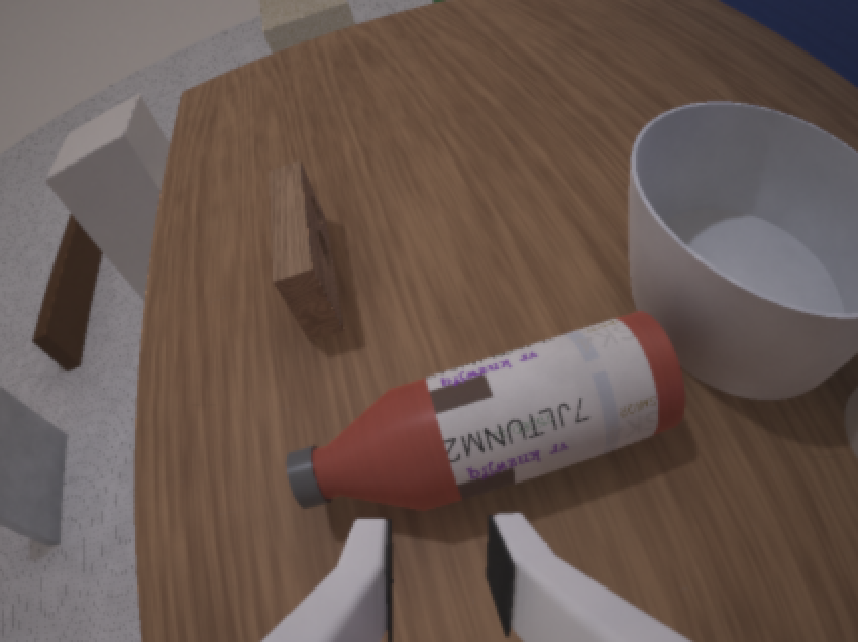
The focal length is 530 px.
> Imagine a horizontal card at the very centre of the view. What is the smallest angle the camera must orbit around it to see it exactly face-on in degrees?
39 deg.
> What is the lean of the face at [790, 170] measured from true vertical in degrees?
5 deg.
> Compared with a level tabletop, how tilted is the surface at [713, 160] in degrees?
84 deg.
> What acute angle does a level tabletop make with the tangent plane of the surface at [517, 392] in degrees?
7 deg.
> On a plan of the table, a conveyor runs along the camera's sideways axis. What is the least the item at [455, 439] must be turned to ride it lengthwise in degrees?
14 deg.
